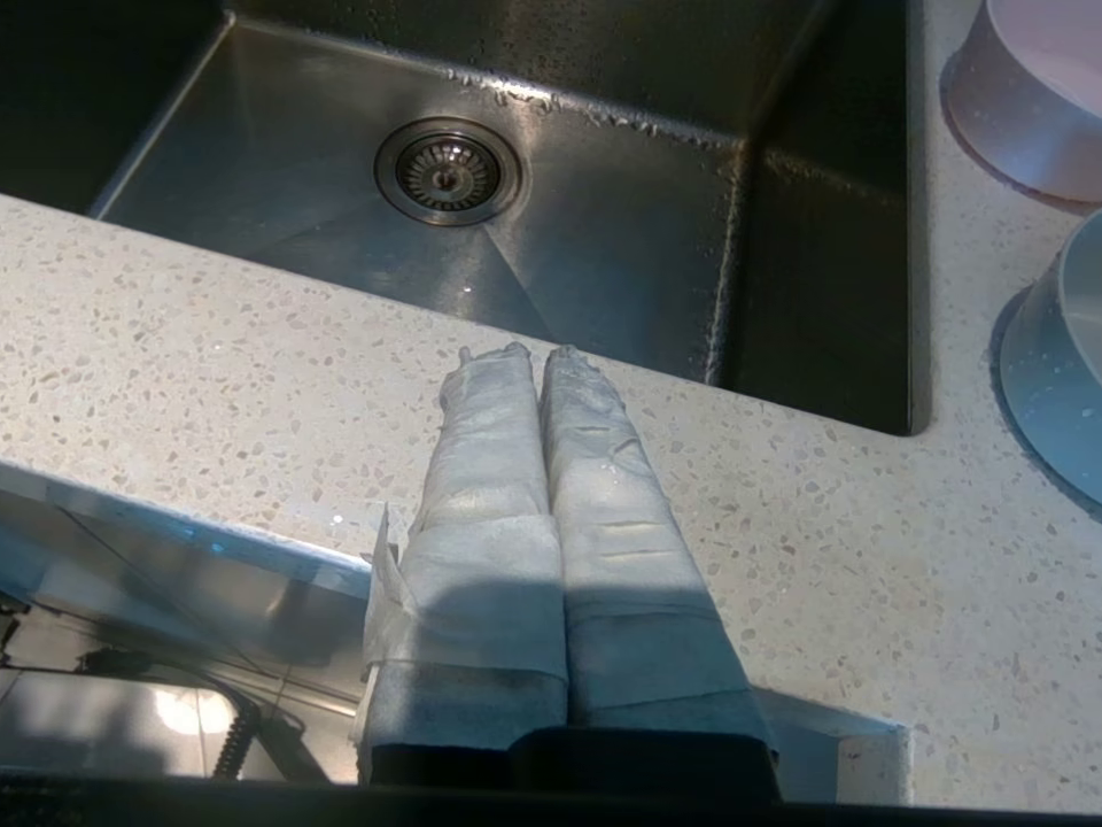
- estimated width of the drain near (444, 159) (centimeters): 12
